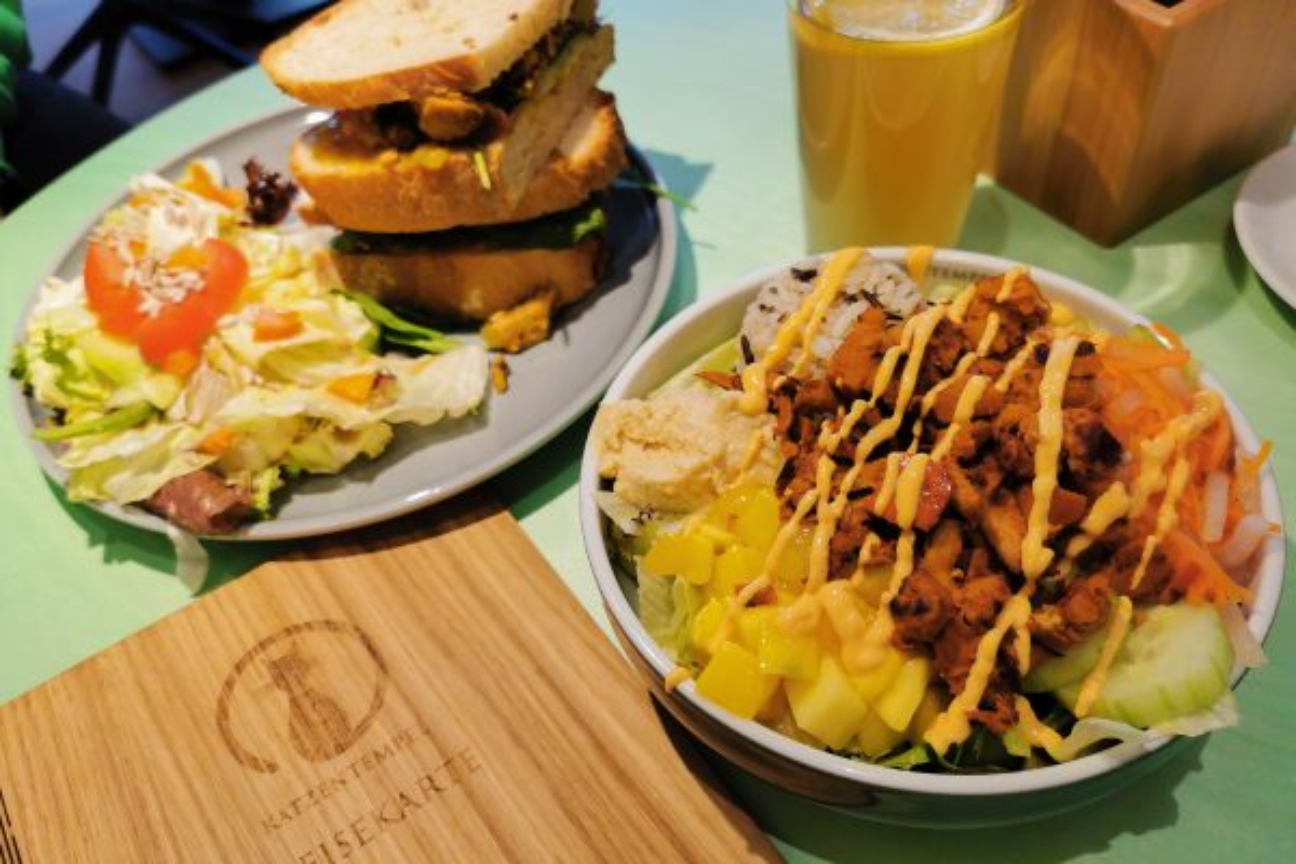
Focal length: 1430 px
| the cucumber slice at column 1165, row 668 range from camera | 367 mm |
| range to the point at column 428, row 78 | 554 mm |
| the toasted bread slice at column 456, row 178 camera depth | 561 mm |
